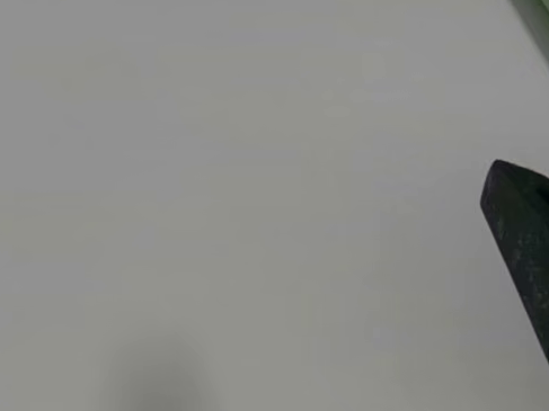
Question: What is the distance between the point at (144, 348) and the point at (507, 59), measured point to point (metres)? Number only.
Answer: 0.203

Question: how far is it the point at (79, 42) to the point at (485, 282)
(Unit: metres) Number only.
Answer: 0.192

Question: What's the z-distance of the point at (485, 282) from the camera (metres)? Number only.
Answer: 0.255

